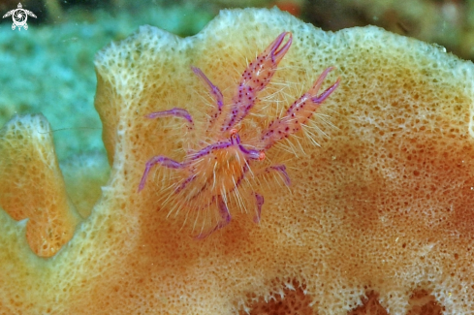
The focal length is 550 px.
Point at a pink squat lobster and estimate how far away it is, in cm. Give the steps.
Position in the image: (226, 141)
Edge pixels: (187, 204), (292, 38)
Apparent size = sqrt((292 - 187)**2 + (204 - 38)**2) = 196 px
Physical size ~ 2.2 cm
Depth = focal length * physical size / apparent size = 550 * 2.2 / 196 = 6.2 cm
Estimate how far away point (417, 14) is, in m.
0.069
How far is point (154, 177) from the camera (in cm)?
5.8
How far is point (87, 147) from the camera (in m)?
0.078
